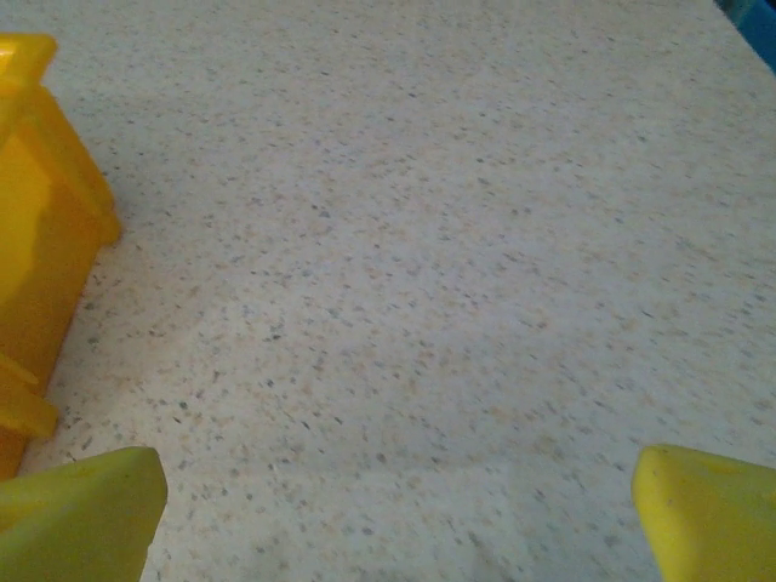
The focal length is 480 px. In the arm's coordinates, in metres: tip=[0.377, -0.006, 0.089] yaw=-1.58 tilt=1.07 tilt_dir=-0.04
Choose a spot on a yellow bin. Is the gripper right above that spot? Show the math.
Yellow bin: pixel (36, 230)
Going straight down, the gripper lands at: (386, 535)
Offset right in the image ≈ -0.127 m
Offset up in the image ≈ 0.092 m
Image right, in the arm's axes = (cos(yaw), sin(yaw)) = (cos(-1.58), sin(-1.58)) = (-0.009, -1.000)
Image up, in the arm's axes = (-sin(yaw), cos(yaw)) = (1.000, -0.009)
Move = offset right * image right + offset up * image up = -0.127 * (-0.009, -1.000) + 0.092 * (1.000, -0.009) = (0.093, 0.126) m
New position = tip + move = (0.377, -0.006) + (0.093, 0.126) = (0.470, 0.120) m
Distance to move = sqrt(0.093^2 + 0.126^2) = 0.157 m
Lined up (within 0.02 m)? 0.157 >= 0.02, so no
